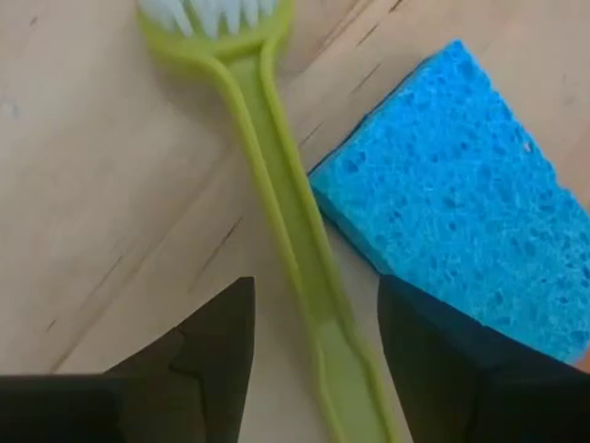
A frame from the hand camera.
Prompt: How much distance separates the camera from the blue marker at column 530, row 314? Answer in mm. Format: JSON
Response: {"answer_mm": null}

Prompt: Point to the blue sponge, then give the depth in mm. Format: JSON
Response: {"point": [482, 234], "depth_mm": 122}

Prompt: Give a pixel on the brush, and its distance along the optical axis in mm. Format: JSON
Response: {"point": [298, 234], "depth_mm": 105}

